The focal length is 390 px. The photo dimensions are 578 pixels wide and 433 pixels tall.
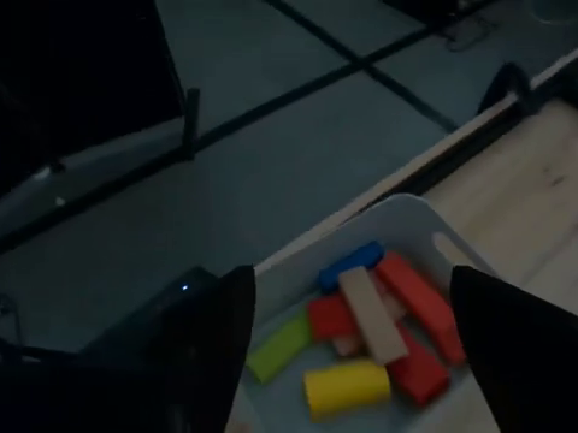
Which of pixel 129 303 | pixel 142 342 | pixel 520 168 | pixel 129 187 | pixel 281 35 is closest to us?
pixel 142 342

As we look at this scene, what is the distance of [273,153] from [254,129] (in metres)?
0.168

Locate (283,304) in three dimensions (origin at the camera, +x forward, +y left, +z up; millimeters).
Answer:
(328, 4, -74)

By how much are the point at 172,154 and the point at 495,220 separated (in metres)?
1.431

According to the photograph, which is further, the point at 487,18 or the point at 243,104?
the point at 487,18

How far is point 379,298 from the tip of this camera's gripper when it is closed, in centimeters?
19.6

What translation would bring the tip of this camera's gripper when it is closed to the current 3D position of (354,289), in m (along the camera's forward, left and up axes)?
(0.190, -0.032, -0.036)

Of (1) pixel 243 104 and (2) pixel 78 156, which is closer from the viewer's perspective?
(2) pixel 78 156

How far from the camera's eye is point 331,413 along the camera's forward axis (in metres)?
0.276

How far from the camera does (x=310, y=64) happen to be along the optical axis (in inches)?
77.29

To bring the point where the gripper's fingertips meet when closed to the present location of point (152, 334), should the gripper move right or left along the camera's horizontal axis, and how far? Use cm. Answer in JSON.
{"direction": "left", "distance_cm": 4.3}

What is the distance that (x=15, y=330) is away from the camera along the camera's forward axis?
124.0 cm

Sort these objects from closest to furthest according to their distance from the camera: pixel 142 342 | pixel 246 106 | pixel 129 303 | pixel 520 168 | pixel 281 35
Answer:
pixel 142 342 < pixel 520 168 < pixel 129 303 < pixel 246 106 < pixel 281 35

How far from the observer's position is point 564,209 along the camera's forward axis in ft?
1.275

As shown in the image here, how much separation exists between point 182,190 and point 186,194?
2.5 cm

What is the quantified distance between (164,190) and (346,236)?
132.5cm

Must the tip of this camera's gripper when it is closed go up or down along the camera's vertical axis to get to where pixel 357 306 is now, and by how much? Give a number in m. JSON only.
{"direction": "down", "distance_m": 0.048}

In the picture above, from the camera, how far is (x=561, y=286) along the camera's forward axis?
1.118 feet

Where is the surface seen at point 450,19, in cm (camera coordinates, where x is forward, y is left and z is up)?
(213.0, -91.6, 111.4)

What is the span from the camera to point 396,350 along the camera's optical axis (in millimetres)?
273

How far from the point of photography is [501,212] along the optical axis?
39.0 centimetres

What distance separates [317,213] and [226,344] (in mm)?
1351

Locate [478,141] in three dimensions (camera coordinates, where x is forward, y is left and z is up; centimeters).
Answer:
(43.8, -22.2, 8.8)

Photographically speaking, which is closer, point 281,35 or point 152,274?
point 152,274

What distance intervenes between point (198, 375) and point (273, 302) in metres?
0.249

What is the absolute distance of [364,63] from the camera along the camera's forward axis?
194.7 centimetres

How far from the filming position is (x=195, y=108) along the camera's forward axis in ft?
5.732
